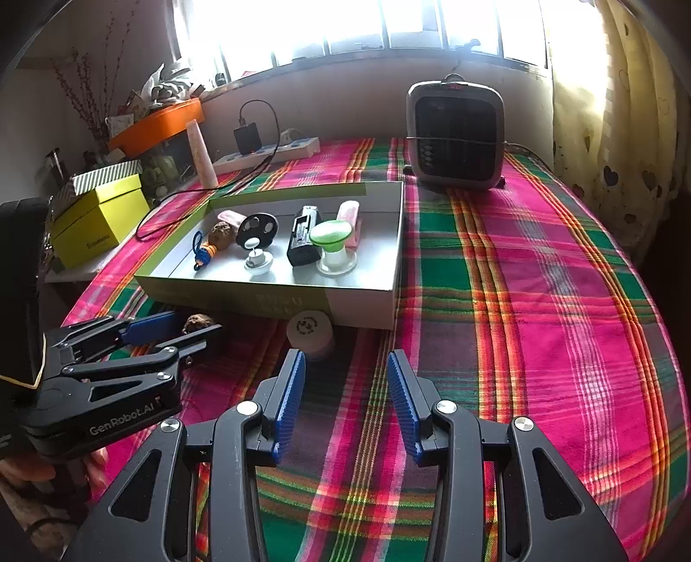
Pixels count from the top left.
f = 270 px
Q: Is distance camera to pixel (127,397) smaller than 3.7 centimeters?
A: No
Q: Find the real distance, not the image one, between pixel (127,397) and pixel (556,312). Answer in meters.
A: roughly 0.252 meters
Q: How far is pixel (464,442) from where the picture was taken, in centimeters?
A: That's 6.1 centimeters.
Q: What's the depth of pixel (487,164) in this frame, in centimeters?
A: 24.8 centimeters, roughly.
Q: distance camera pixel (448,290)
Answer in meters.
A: I'd say 0.179 meters.
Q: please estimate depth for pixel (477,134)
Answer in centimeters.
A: Its depth is about 23.0 centimeters.
